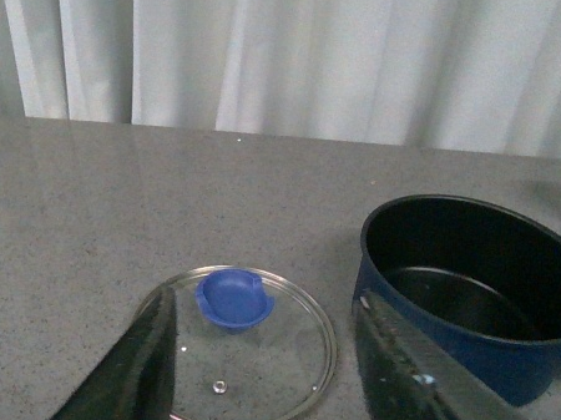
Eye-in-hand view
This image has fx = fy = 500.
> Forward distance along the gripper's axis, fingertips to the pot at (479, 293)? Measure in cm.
around 27.3 centimetres
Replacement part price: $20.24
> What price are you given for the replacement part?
$20.24
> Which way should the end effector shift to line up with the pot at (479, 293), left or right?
right
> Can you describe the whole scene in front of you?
A deep blue pot with a dark interior stands open on the right of a plain grey-brown surface, and a round lid with a blue knob lies to its left. Pale, pleated curtain-like material hangs along the back. The dark fingers of my gripper reach in from the bottom of the view.
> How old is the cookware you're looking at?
I can't tell its age from a photo.
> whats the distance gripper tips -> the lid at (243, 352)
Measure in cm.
around 30.9 centimetres
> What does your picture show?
It shows a dark blue pot and a round lid with a blue knob on a grey-brown surface, with my gripper's fingers at the bottom edge.
